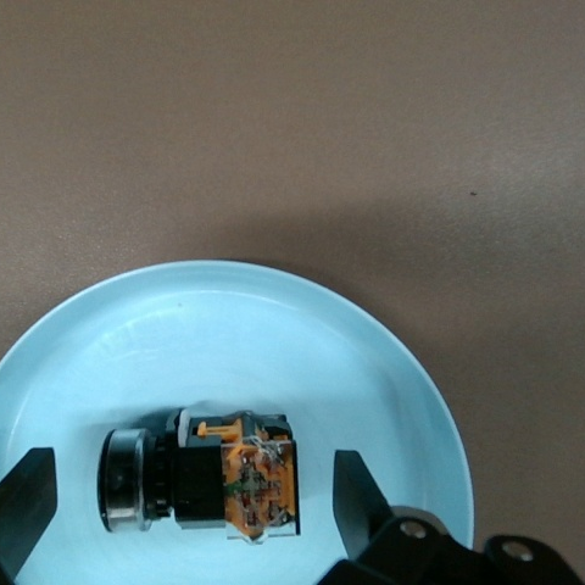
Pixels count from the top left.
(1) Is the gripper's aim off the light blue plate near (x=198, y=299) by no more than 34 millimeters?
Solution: nope
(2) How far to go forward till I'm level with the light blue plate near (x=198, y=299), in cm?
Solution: 1.0 centimeters
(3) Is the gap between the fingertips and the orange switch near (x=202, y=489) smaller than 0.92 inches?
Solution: yep
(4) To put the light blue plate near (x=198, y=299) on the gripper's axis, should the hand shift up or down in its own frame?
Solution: up
